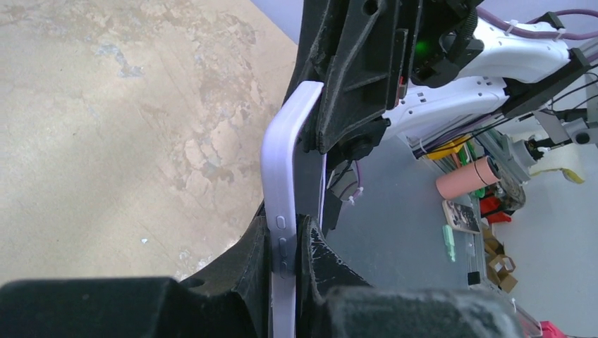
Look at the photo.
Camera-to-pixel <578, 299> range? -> Around 195.4 cm.
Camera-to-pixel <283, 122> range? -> Around 10.9 cm.
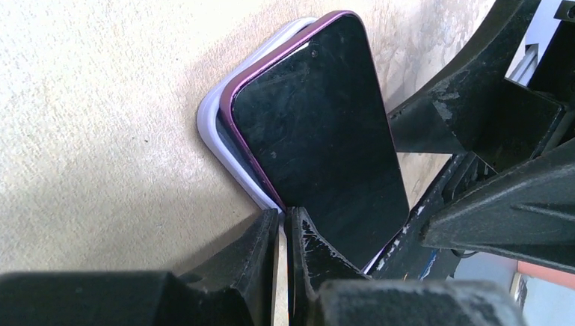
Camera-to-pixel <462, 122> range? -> Around 19.0 cm.
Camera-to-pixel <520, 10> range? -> Around 15.9 cm.
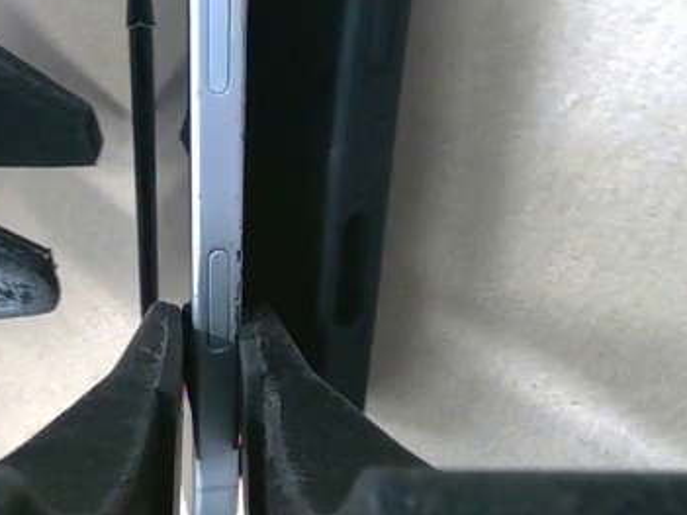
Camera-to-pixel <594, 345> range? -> Around 15.2 cm.
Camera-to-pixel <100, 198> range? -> Around 21.4 cm.
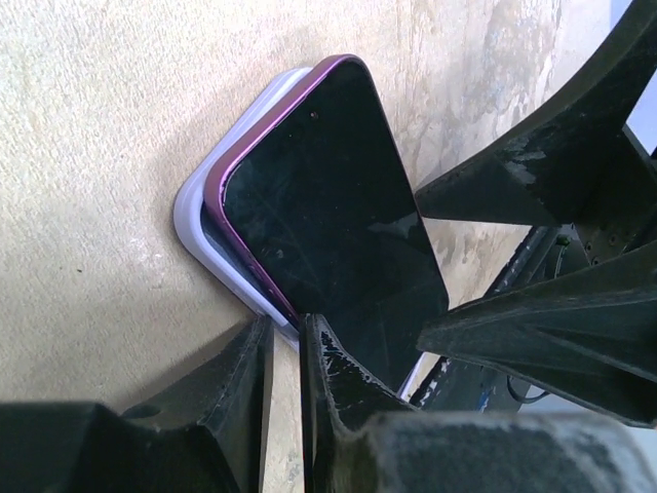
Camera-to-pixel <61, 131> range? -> Around 10.1 cm.
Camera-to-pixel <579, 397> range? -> Around 15.2 cm.
